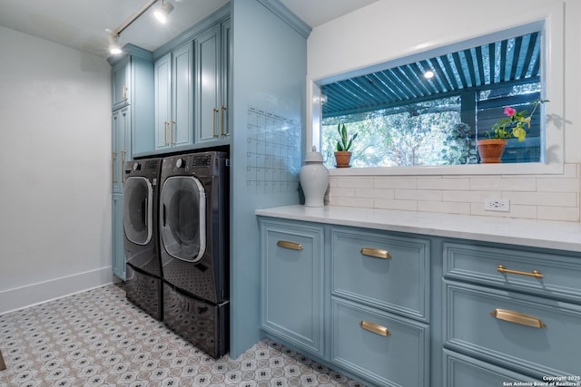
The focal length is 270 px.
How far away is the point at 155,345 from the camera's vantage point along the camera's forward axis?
5.99ft

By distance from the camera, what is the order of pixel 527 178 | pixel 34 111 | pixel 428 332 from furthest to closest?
pixel 34 111 > pixel 527 178 > pixel 428 332

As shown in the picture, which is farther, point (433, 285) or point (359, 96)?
point (359, 96)

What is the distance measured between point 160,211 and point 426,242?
1770 mm

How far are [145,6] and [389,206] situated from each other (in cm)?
235

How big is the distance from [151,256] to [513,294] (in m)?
2.27

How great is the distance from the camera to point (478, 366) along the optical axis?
108 centimetres

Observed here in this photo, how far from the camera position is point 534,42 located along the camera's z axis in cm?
217

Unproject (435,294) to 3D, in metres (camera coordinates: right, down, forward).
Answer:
(0.64, 0.44, 1.17)

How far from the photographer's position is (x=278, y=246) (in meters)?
1.73

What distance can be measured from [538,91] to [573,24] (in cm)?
38

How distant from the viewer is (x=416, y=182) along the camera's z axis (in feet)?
5.98

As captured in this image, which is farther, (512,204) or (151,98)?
(151,98)

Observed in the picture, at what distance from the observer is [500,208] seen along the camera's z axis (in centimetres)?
153

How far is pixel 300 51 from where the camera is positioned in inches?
87.3

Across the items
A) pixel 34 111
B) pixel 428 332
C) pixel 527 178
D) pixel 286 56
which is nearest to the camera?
pixel 428 332

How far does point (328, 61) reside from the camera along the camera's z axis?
7.15ft

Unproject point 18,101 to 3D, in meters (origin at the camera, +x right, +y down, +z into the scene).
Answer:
(-2.44, -0.82, 2.40)

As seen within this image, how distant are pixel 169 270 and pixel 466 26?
253cm

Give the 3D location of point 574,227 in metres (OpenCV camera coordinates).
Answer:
(1.27, 0.15, 1.20)

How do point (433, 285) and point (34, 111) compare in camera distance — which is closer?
point (433, 285)

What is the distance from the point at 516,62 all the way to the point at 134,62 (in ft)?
11.7

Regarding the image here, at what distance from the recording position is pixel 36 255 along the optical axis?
2.51 metres
